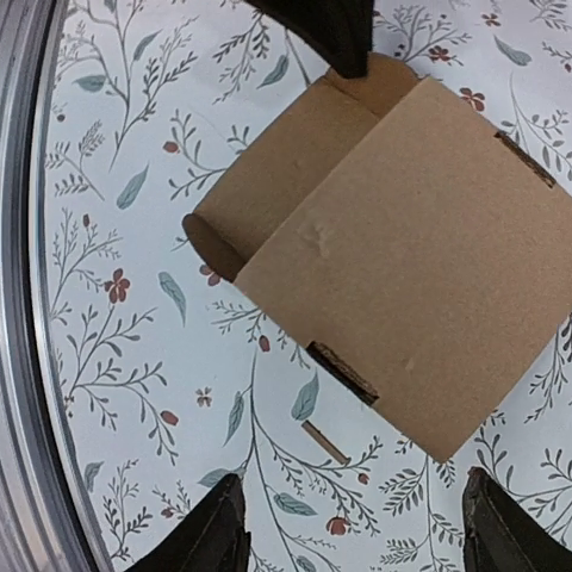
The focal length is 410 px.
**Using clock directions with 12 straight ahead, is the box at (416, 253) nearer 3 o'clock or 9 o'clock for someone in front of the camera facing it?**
9 o'clock

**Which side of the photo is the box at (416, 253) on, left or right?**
right

